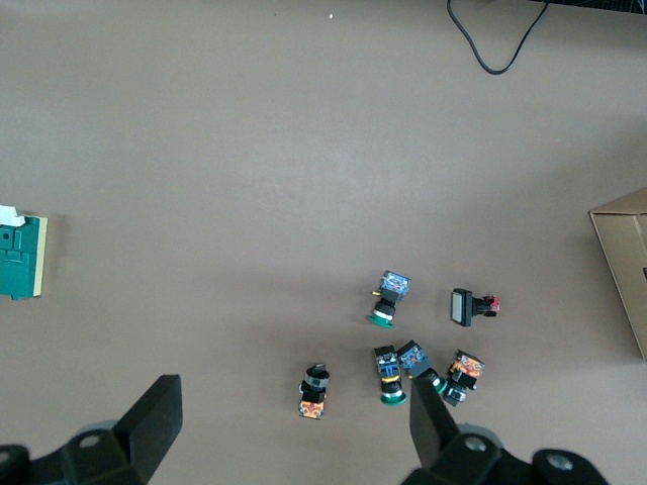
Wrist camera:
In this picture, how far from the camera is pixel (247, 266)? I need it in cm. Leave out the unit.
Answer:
58.3
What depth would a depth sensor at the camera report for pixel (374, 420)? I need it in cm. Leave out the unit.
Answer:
59.5
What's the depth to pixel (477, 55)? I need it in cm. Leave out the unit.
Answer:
55.4
